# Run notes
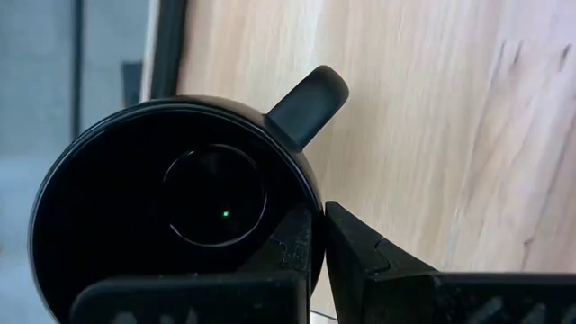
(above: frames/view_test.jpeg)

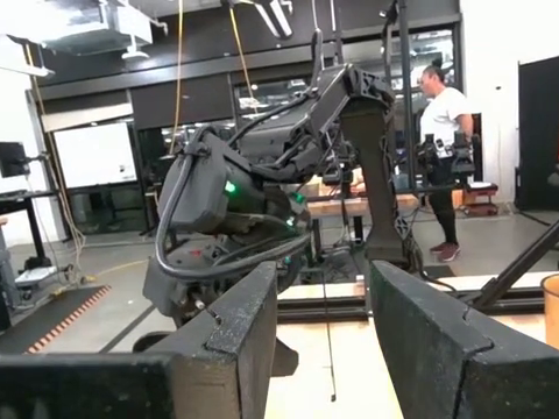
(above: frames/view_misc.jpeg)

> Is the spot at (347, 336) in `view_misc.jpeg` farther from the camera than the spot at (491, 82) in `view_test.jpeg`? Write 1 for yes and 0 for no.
1
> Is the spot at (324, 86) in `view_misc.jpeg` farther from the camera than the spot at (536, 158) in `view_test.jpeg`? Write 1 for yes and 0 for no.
1
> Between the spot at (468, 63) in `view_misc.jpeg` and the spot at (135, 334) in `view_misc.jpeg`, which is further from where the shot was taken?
The spot at (468, 63) in `view_misc.jpeg`.
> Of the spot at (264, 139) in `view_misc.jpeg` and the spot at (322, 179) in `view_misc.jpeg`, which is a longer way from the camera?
The spot at (322, 179) in `view_misc.jpeg`.
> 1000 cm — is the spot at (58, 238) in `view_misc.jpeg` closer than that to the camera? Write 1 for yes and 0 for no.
1
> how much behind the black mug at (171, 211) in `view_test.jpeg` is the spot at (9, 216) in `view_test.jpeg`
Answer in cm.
162 cm.
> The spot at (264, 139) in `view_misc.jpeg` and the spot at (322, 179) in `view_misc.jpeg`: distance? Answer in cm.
206 cm.
